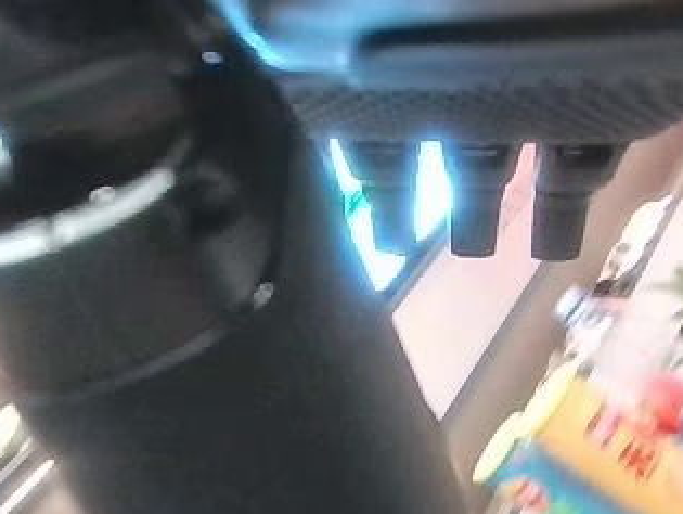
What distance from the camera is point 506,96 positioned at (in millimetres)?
69

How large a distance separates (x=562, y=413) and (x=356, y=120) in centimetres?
49.0

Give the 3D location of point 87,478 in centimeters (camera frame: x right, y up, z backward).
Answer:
(-2.7, -2.4, -7.4)

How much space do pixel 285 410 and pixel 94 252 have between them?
2.4 cm

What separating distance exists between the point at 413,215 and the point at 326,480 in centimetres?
7.1

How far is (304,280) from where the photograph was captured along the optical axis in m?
0.067

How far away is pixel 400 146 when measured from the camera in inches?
4.45

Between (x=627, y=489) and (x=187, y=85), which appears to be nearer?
(x=187, y=85)

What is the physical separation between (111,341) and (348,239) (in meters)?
0.025

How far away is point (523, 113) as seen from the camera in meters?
0.073

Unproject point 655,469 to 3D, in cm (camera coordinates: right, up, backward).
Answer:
(25.7, -17.4, -50.3)

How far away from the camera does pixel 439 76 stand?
0.211ft

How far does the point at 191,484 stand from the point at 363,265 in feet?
0.098

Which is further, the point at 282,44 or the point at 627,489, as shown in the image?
the point at 627,489

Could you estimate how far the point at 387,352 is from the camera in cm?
7.6

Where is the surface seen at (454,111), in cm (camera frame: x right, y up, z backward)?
(1.3, 1.6, -7.4)

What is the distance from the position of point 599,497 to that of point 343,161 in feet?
1.652

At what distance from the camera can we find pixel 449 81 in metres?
0.066

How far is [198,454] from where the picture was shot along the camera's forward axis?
7.0 centimetres

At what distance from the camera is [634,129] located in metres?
0.074
